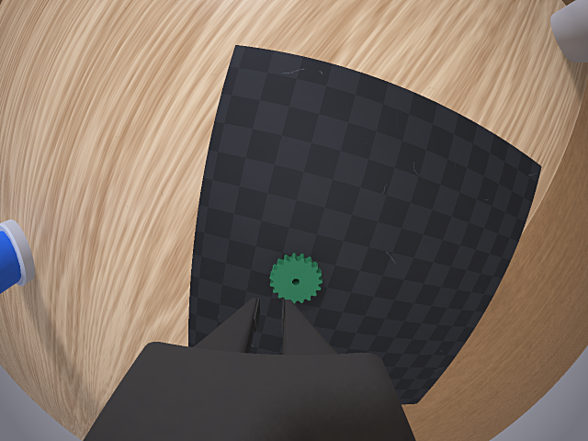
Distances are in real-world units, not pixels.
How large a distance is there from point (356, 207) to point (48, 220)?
30.6cm

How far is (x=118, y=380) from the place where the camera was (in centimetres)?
24.6

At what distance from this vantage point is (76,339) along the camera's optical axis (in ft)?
0.752

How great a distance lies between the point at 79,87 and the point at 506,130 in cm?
36.8

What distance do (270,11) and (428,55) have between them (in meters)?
0.116

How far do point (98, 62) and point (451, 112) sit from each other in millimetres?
285

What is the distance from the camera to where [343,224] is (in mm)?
173

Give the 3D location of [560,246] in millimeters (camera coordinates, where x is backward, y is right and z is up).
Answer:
(-1040, 1841, -181)

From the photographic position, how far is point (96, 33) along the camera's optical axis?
130 millimetres

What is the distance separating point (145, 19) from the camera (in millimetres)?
131

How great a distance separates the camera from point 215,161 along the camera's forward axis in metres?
0.163

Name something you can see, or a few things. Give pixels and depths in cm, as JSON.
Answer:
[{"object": "gear", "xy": [299, 271], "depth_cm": 17.4}]

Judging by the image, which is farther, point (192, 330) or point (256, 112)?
point (192, 330)

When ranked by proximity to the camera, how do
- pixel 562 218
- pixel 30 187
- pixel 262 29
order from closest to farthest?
pixel 262 29 → pixel 30 187 → pixel 562 218

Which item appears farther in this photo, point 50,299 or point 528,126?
point 50,299

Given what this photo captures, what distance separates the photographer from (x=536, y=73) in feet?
0.420

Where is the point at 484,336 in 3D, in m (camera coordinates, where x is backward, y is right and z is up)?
(-1.228, 1.272, -0.775)

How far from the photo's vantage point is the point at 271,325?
0.654 feet
